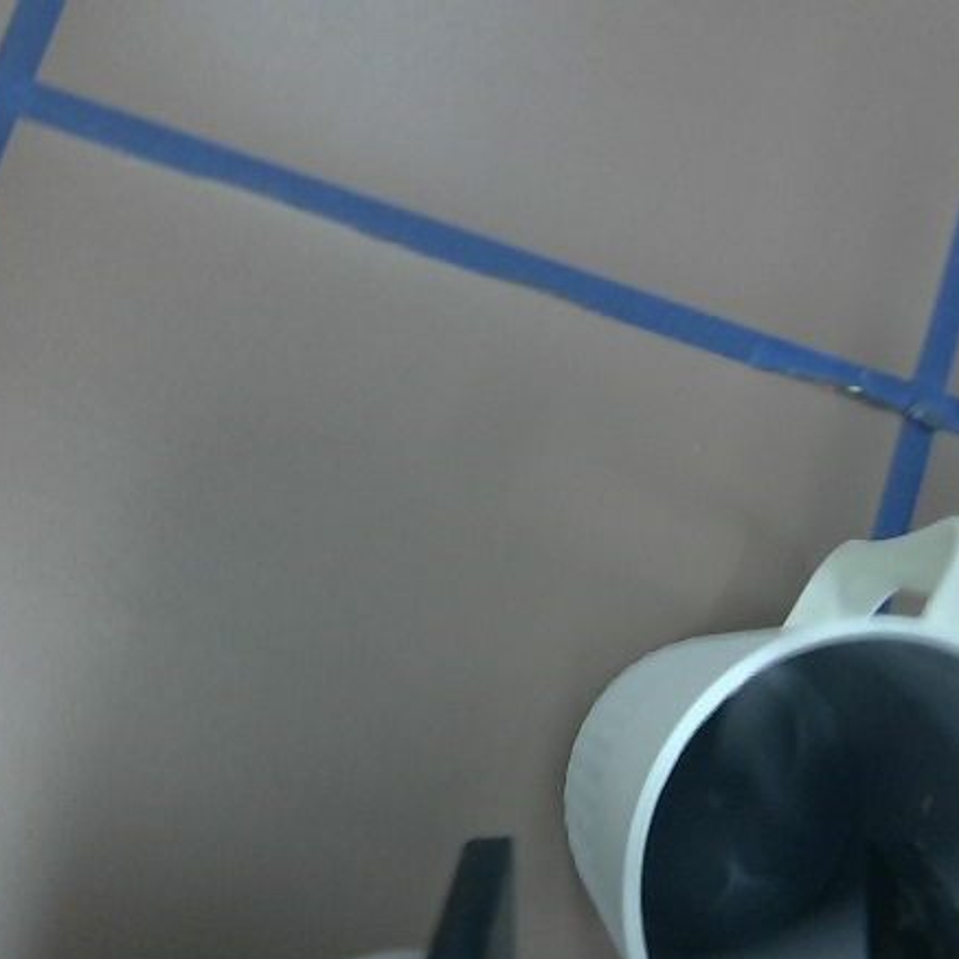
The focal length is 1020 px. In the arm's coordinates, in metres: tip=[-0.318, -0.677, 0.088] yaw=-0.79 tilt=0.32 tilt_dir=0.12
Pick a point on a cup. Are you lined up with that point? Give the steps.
Cup: pixel (742, 762)
Where the gripper would land: (603, 829)
Error right in the picture: about 0.037 m
Error up in the picture: about 0.012 m
Picture right, in the arm's axes = (cos(yaw), sin(yaw)) = (cos(-0.79), sin(-0.79)) = (0.704, -0.710)
Picture up, in the arm's axes = (-sin(yaw), cos(yaw)) = (0.710, 0.704)
Move = error right * picture right + error up * picture up = 0.037 * (0.704, -0.710) + 0.012 * (0.710, 0.704) = (0.035, -0.018) m
New position = tip + move = (-0.318, -0.677) + (0.035, -0.018) = (-0.283, -0.695) m
Length of the move = sqrt(0.035^2 + (-0.018)^2) = 0.039 m
Lined up (within 0.02 m)? 0.039 >= 0.02, so no
